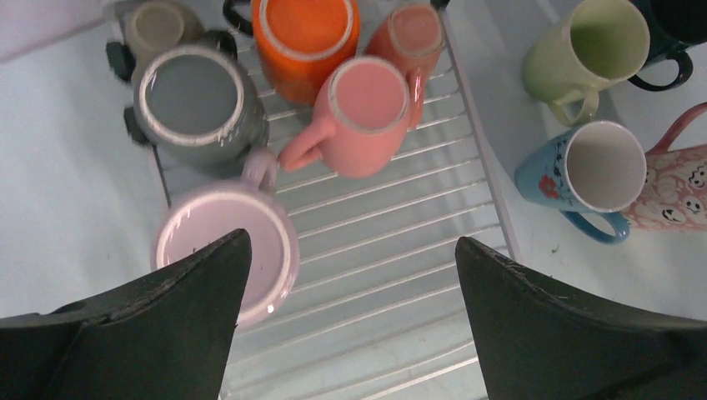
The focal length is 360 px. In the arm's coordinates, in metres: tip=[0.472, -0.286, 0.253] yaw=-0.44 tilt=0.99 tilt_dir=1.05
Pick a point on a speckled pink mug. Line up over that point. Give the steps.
Speckled pink mug: at (227, 206)
Going straight down, the gripper lands at: (328, 240)
Gap right in the image ≈ -0.077 m
Gap up in the image ≈ 0.025 m
Image right, in the arm's axes = (cos(yaw), sin(yaw)) = (cos(-0.44), sin(-0.44)) = (0.905, -0.426)
Image up, in the arm's axes = (-sin(yaw), cos(yaw)) = (0.426, 0.905)
Move = gap right × image right + gap up × image up = -0.077 × (0.905, -0.426) + 0.025 × (0.426, 0.905) = (-0.059, 0.055) m
Goal = tip + move = (0.472, -0.286) + (-0.059, 0.055) = (0.413, -0.231) m
Distance to move = √((-0.059)² + 0.055²) = 0.081 m
Lined up already (within 0.02 m)? 0.081 ≥ 0.02, so no
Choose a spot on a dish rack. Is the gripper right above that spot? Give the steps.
Dish rack: at (364, 337)
Going straight down, the gripper lands at: (328, 240)
Gap right in the image ≈ 0.040 m
Gap up in the image ≈ -0.105 m
Image right, in the arm's axes = (cos(yaw), sin(yaw)) = (cos(-0.44), sin(-0.44)) = (0.905, -0.426)
Image up, in the arm's axes = (-sin(yaw), cos(yaw)) = (0.426, 0.905)
Move = gap right × image right + gap up × image up = 0.040 × (0.905, -0.426) + (-0.105) × (0.426, 0.905) = (-0.009, -0.112) m
Goal = tip + move = (0.472, -0.286) + (-0.009, -0.112) = (0.463, -0.398) m
Distance to move = √((-0.009)² + (-0.112)²) = 0.112 m
Lined up (within 0.02 m)? 0.112 ≥ 0.02, so no
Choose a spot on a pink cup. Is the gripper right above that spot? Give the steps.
Pink cup: at (352, 137)
Going straight down, the gripper lands at: (328, 240)
Gap right in the image ≈ 0.011 m
Gap up in the image ≈ 0.073 m
Image right, in the arm's axes = (cos(yaw), sin(yaw)) = (cos(-0.44), sin(-0.44)) = (0.905, -0.426)
Image up, in the arm's axes = (-sin(yaw), cos(yaw)) = (0.426, 0.905)
Move = gap right × image right + gap up × image up = 0.011 × (0.905, -0.426) + 0.073 × (0.426, 0.905) = (0.041, 0.061) m
Goal = tip + move = (0.472, -0.286) + (0.041, 0.061) = (0.513, -0.225) m
Distance to move = √(0.041² + 0.061²) = 0.073 m
Lined up (within 0.02 m)? 0.073 ≥ 0.02, so no
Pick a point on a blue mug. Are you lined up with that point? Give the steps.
Blue mug: at (583, 175)
Going straight down, the gripper lands at: (328, 240)
Gap right in the image ≈ 0.270 m
Gap up in the image ≈ 0.067 m
Image right, in the arm's axes = (cos(yaw), sin(yaw)) = (cos(-0.44), sin(-0.44)) = (0.905, -0.426)
Image up, in the arm's axes = (-sin(yaw), cos(yaw)) = (0.426, 0.905)
Move = gap right × image right + gap up × image up = 0.270 × (0.905, -0.426) + 0.067 × (0.426, 0.905) = (0.273, -0.054) m
Goal = tip + move = (0.472, -0.286) + (0.273, -0.054) = (0.745, -0.340) m
Distance to move = √(0.273² + (-0.054)²) = 0.278 m
Lined up (within 0.02 m)? 0.278 ≥ 0.02, so no
